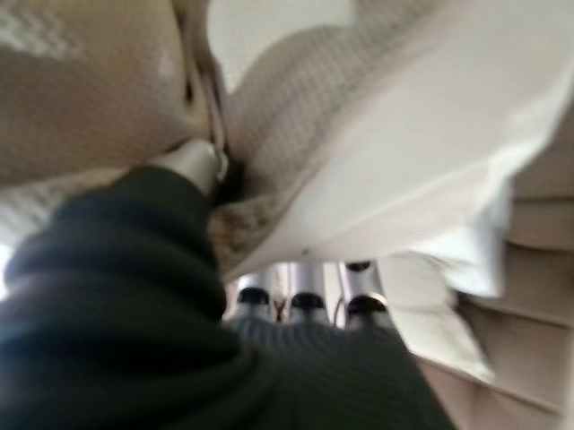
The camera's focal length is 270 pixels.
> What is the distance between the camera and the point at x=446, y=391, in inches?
29.2 inches
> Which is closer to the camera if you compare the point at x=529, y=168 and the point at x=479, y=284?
The point at x=529, y=168
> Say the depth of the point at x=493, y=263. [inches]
25.4 inches
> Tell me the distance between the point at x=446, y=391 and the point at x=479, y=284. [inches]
12.9 inches
